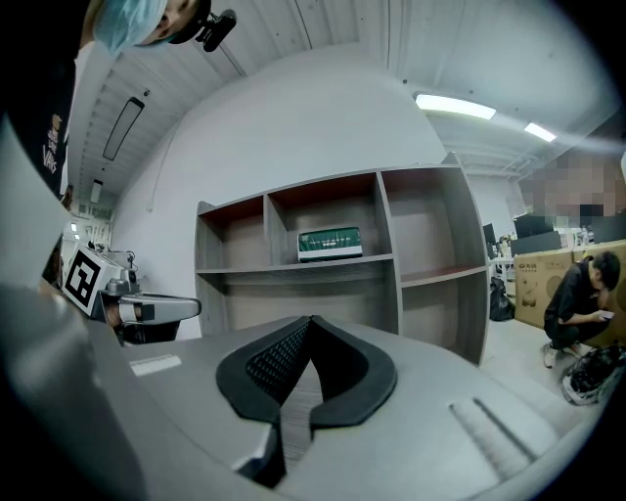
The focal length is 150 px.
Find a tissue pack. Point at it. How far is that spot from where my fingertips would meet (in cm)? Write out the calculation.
Where the fingertips would meet: at (304, 315), depth ≈ 10.7 cm
Tissue pack: at (329, 242), depth ≈ 36.5 cm
Forward = object depth - fingertip depth = 36.5 - 10.7 = 25.8 cm
Right of the fingertips ≈ 4.6 cm
Down from the fingertips ≈ -6.2 cm
Distance = √(forward² + right² + down²) = √(25.8² + 4.6² + (-6.2)²) = 26.9 cm
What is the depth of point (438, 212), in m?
0.392
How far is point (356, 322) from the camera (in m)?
0.418
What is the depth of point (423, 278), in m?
0.289
